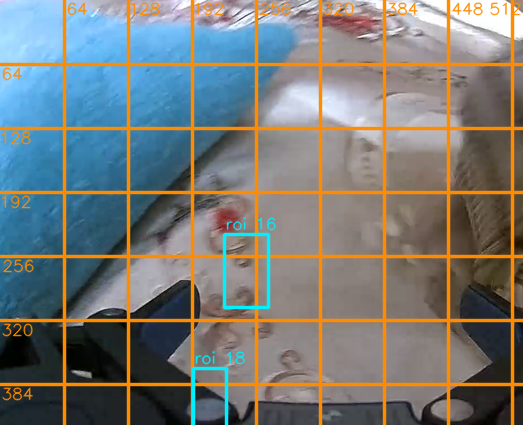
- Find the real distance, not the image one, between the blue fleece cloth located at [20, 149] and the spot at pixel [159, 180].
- 2.8 inches.
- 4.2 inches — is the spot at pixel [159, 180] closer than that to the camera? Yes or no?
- No.
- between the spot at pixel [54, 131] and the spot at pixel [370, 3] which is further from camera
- The spot at pixel [370, 3].
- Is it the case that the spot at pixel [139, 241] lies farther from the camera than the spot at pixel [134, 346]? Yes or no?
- Yes.
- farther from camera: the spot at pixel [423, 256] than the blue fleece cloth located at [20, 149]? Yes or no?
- Yes.
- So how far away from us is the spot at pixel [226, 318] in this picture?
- 6.6 inches.
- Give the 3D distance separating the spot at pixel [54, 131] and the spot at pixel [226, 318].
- 4.2 inches.
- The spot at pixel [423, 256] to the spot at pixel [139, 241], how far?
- 5.6 inches.
